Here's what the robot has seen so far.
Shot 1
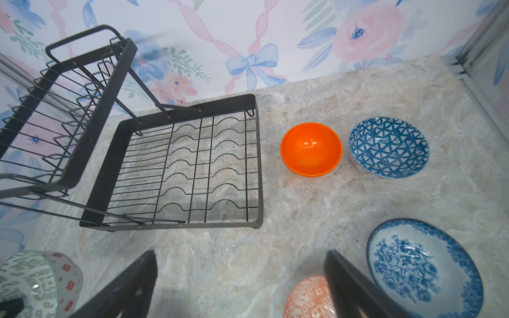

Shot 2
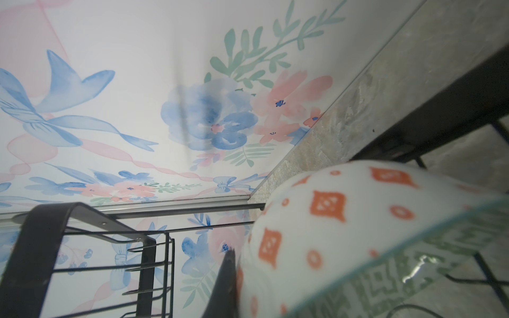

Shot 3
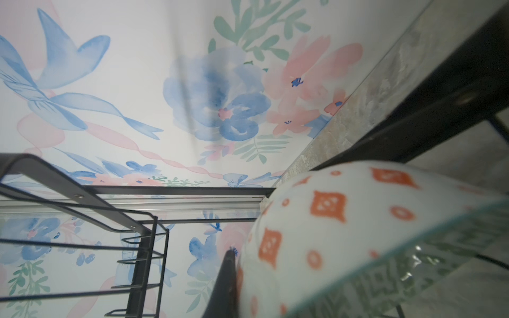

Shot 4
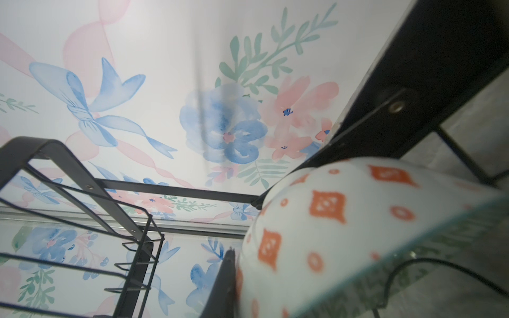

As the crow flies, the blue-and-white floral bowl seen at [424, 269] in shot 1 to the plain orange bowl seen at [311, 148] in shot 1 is 24.1 cm.
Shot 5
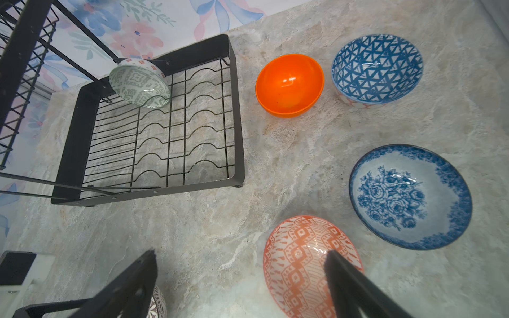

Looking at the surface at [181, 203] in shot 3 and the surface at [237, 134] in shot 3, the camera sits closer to the surface at [237, 134] in shot 3.
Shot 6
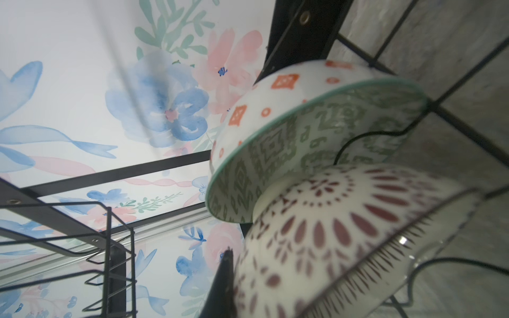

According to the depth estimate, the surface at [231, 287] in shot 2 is 6.4 cm from the camera.
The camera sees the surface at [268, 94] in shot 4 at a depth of 22.9 cm.
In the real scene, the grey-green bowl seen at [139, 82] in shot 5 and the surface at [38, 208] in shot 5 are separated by 43.0 cm, point to point.
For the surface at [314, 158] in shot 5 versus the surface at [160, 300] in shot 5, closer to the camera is the surface at [160, 300] in shot 5.
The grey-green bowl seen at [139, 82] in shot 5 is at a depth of 40.4 cm.
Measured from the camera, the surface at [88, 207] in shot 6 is 38.5 cm away.
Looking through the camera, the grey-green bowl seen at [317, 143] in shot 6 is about 14.5 cm away.
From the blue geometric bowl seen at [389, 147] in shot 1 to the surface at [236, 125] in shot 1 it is 33.0 cm.
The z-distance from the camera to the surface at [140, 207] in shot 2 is 55.5 cm.
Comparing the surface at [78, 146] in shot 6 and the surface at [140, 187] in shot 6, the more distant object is the surface at [140, 187] in shot 6.
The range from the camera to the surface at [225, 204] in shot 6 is 11.6 cm.
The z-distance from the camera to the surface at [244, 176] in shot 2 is 46.3 cm.
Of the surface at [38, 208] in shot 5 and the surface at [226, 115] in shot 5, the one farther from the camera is the surface at [38, 208] in shot 5.
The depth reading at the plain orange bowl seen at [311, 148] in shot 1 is 37.5 cm.
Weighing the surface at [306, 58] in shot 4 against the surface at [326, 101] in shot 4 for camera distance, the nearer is the surface at [306, 58] in shot 4.
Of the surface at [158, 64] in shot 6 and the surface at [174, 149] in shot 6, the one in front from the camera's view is the surface at [158, 64] in shot 6.
